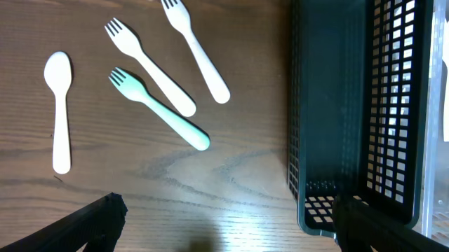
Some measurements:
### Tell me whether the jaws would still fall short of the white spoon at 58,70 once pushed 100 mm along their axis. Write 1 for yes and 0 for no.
1

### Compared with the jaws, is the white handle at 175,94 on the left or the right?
Left.

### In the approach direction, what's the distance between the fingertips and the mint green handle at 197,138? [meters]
Approx. 0.195 m.

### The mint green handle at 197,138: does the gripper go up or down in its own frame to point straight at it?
Down.

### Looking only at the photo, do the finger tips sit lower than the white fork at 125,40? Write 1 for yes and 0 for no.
1.

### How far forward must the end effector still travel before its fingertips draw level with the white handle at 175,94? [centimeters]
Approx. 21.6 cm.

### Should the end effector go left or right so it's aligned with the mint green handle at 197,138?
Left.

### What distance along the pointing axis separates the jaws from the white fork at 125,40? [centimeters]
Approx. 23.7 cm.

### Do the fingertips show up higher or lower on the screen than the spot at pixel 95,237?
Higher.

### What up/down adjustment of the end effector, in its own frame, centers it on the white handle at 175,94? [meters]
0.021 m down.

